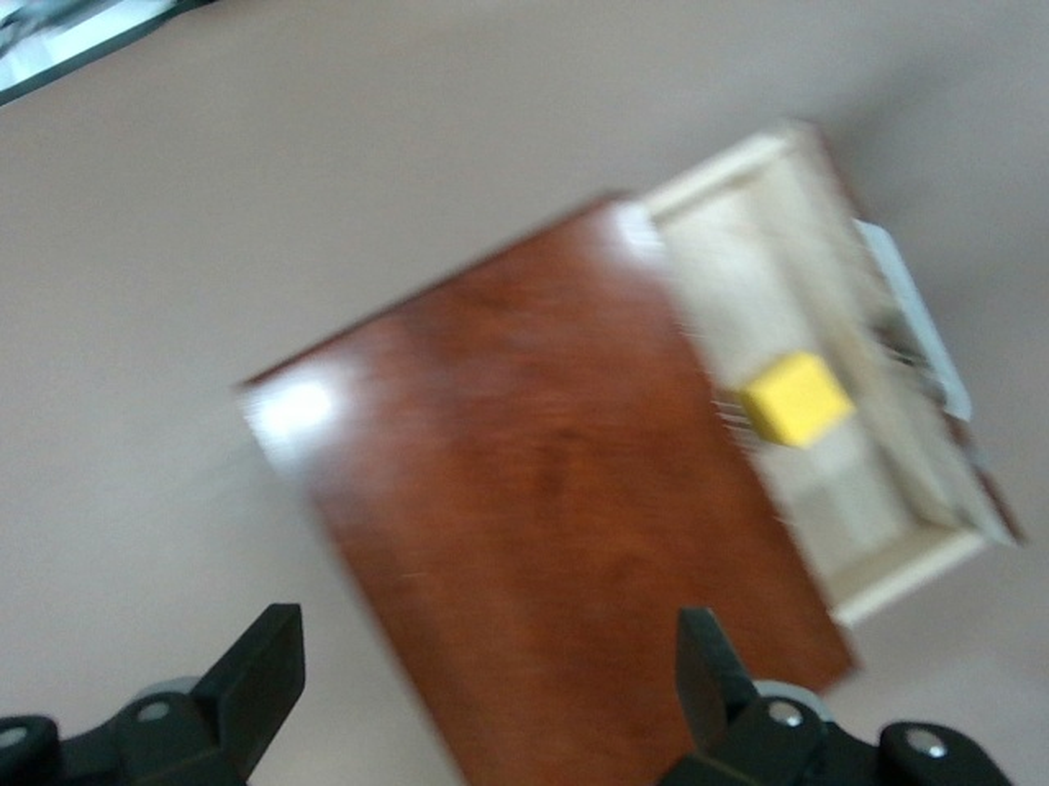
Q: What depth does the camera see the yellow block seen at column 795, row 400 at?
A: The depth is 44.5 cm.
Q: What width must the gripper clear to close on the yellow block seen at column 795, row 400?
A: That'd be about 6.6 cm.
